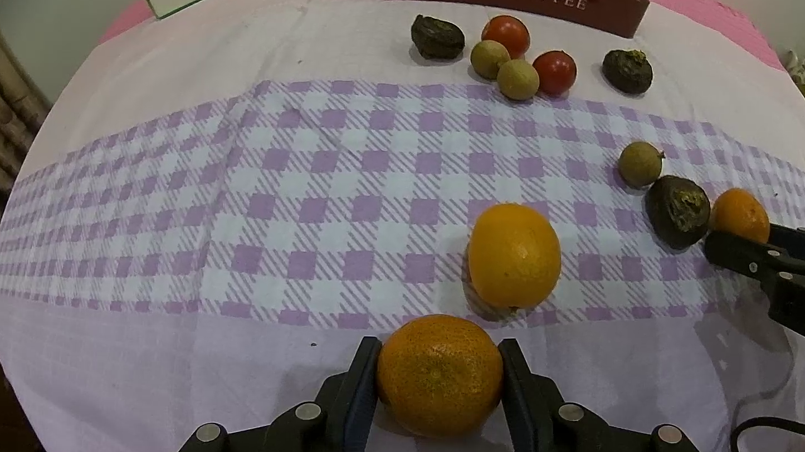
the orange @ 440,368 width - 3.8 cm
sensor-to-red fruit @ 555,67 distance - 16.4 cm
distance camera to the orange @ 440,368 - 9.4 cm
the red fruit @ 555,67 ↔ the orange @ 440,368 distance - 16.8 cm
